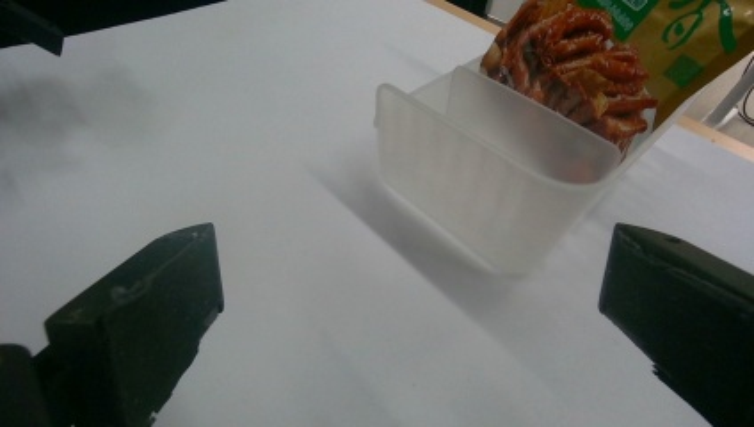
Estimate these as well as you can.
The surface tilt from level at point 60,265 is 0 degrees.
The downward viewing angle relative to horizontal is 50 degrees.
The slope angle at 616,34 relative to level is 76 degrees.
